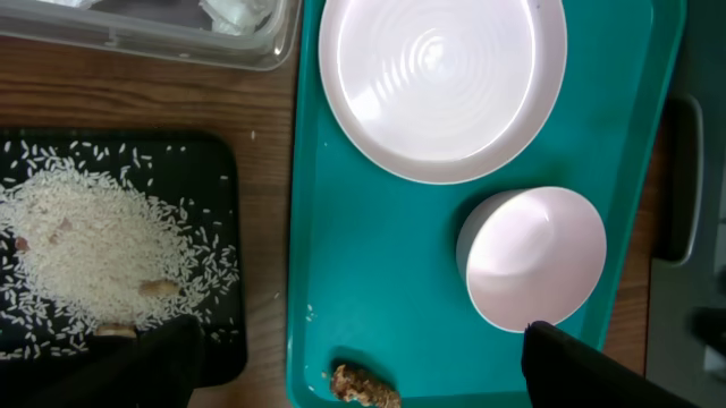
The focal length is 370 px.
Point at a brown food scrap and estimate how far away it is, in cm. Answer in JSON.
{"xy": [154, 288], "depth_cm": 27.9}
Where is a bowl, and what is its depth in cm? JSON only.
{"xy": [533, 244], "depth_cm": 32.7}
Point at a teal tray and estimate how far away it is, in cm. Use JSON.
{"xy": [397, 322], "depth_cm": 32.6}
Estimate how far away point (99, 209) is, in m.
0.26
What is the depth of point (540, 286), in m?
0.32
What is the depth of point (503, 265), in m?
0.33
